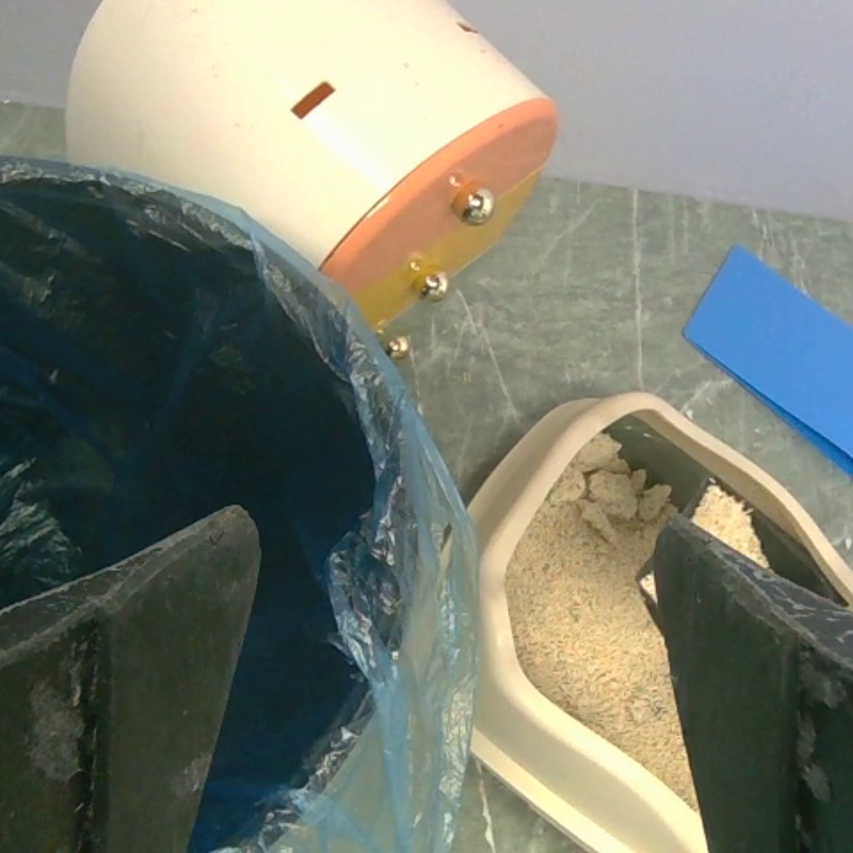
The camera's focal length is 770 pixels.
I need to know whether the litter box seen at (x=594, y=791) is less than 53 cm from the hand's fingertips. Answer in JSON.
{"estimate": true}
